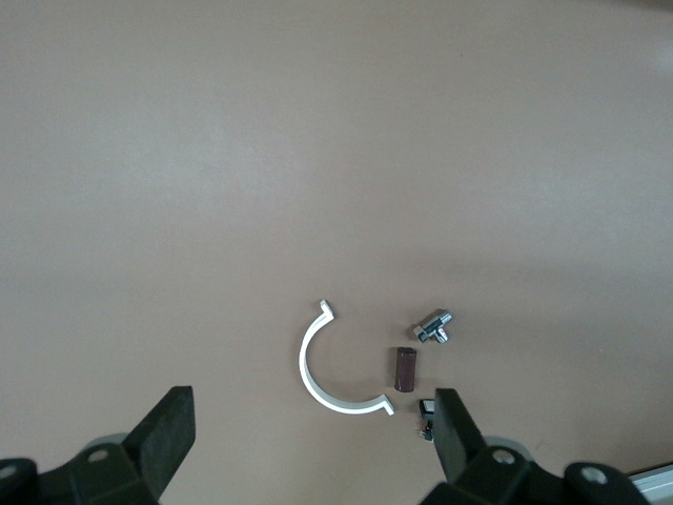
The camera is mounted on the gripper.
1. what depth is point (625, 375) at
Approximately 62.7cm.
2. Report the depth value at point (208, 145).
Approximately 58.7cm.
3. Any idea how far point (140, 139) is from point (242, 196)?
Approximately 16.8cm.
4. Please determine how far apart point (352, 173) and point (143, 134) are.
Approximately 30.8cm.
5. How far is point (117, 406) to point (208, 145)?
Approximately 43.0cm.
